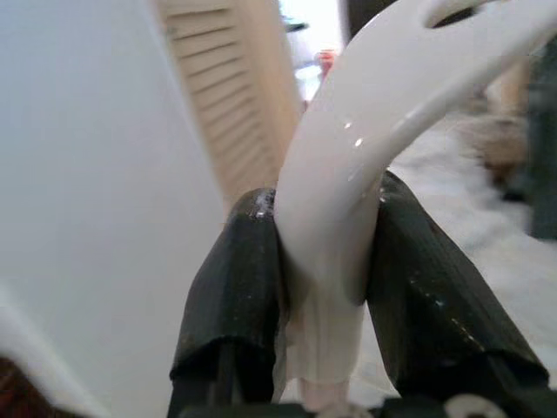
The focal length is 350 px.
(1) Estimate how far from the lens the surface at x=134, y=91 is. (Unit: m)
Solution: 0.794
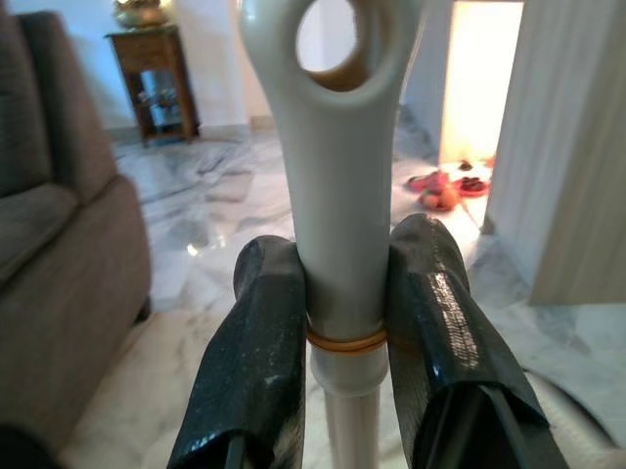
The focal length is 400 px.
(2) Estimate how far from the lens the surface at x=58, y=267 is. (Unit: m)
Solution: 0.810
